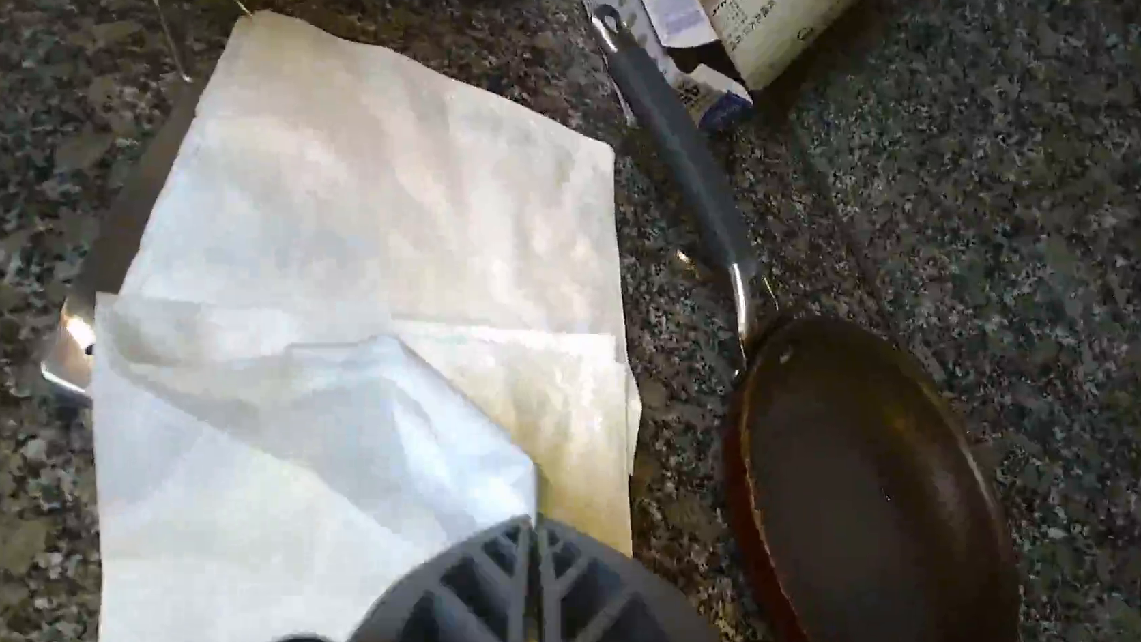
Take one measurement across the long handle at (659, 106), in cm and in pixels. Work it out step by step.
True size ≈ 15.9 cm
Edge pixels: (611, 7), (748, 289)
Apparent size = sqrt((748 - 611)^2 + (289 - 7)^2) = 314 px
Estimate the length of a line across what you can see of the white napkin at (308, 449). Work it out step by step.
True size ≈ 16.7 cm
Edge pixels: (96, 453), (634, 444)
Apparent size = sqrt((634 - 96)^2 + (453 - 444)^2) = 538 px
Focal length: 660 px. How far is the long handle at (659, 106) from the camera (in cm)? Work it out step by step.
Distance = focal length * true size / apparent size = 660 * 15.9 / 314 = 33.4 cm
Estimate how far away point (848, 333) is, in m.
0.355
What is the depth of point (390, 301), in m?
0.216
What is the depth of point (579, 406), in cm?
23.4
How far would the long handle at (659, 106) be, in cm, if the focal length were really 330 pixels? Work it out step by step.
Distance = focal length * true size / apparent size = 330 * 15.9 / 314 = 16.7 cm
